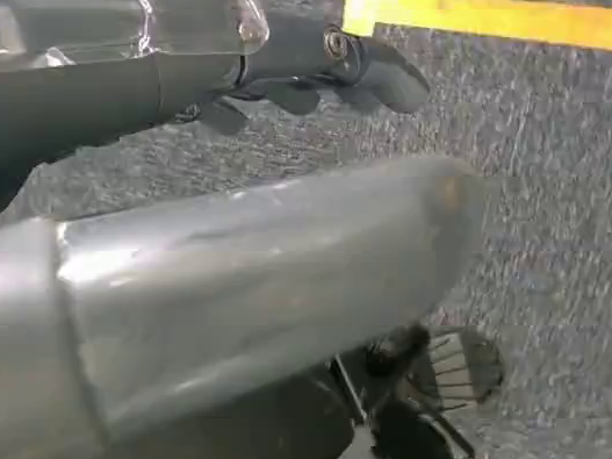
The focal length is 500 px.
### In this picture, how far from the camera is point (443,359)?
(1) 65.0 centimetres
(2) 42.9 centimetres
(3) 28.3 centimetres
(1) 65.0 centimetres

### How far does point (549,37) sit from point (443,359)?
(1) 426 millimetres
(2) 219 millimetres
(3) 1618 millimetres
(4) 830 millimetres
(1) 426 millimetres

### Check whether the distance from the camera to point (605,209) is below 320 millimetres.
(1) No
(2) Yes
(1) No

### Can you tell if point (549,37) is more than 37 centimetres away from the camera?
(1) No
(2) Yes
(2) Yes

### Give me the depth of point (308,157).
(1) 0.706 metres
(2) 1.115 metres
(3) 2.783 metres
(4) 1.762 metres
(1) 0.706 metres

